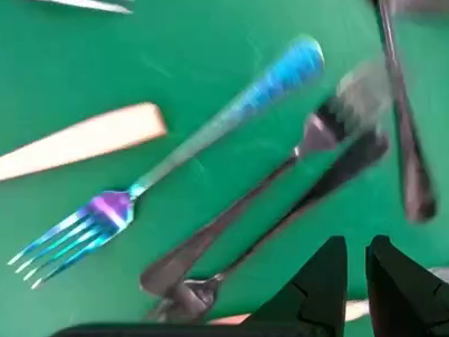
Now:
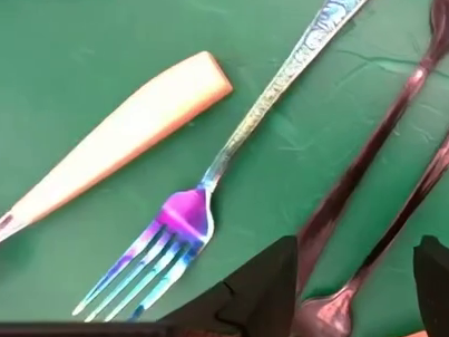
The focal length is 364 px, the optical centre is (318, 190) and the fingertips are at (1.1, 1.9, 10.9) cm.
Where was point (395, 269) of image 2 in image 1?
[248, 270]
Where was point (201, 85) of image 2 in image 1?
[142, 128]
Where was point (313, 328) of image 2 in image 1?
[187, 299]
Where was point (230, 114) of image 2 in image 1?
[161, 146]
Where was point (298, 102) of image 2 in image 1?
[210, 154]
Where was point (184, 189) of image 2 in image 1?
[114, 189]
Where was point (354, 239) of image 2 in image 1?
[228, 248]
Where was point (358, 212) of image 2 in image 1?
[232, 234]
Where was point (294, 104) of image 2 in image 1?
[207, 155]
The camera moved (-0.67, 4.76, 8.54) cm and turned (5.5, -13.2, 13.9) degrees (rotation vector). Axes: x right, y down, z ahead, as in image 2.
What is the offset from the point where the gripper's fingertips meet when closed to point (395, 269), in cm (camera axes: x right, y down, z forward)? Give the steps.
Match in image 1: (248, 270)
Lens distortion: small
Without the rotation = (248, 270) rotated by (-5.5, 13.2, -13.9) degrees = (357, 311)
Shift in y = 311 − 269 = 42 px
Pixels from centre = 311 − 190 = 121 px
Depth = (focal length × move down − pixels from centre × move ahead) / shift = (364 × 4.76 − 121 × 8.54) / 42 = (1732.64 − 1033.34) / 42 = 699.3 / 42 = 16.6 cm
Right of the camera = (x − centre x) × depth / focal length = (395 − 318) × 16.6 / 364 = 3.5 cm
Down from the camera = (y − centre y) × depth / focal length = (269 − 190) × 16.6 / 364 = 3.6 cm
Offset = (right, down, depth) − fingertips = (3.5, 3.6, 16.6) − (1.1, 1.9, 10.9) = (2.4, 1.7, 5.7) cm
Between the fingers? no
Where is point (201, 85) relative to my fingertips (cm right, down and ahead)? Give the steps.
Match in image 1: (142, 128)
Lens distortion: small
Without the rotation = (142, 128) rotated by (-5.5, 13.2, -13.9) degrees = (232, 197)
Shift in y = 197 − 85 = 112 px
Pixels from centre = 197 − 190 = 7 px
Depth = (focal length × move down − pixels from centre × move ahead) / shift = (364 × 4.76 − 7 × 8.54) / 112 = (1732.64 − 59.78) / 112 = 1672.86 / 112 = 14.9 cm
Right of the camera = (x − centre x) × depth / focal length = (201 − 318) × 14.9 / 364 = -4.8 cm
Down from the camera = (y − centre y) × depth / focal length = (85 − 190) × 14.9 / 364 = -4.3 cm
Offset = (right, down, depth) − fingertips = (-4.8, -4.3, 14.9) − (1.1, 1.9, 10.9) = (-5.9, -6.2, 4.0) cm
Between the fingers? no
